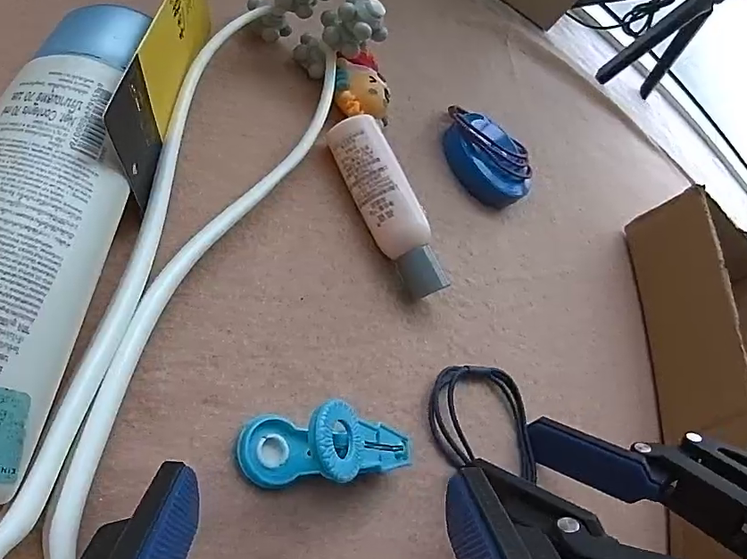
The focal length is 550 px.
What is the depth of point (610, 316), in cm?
28.0
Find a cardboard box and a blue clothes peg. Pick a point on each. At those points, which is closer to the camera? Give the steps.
Cardboard box: pixel (723, 370), depth ≈ 24.0 cm
Blue clothes peg: pixel (342, 447), depth ≈ 15.1 cm
Compare the depths: 15.1 < 24.0
Closer to the camera: blue clothes peg
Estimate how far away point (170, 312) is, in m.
0.15
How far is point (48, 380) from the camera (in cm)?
11.1
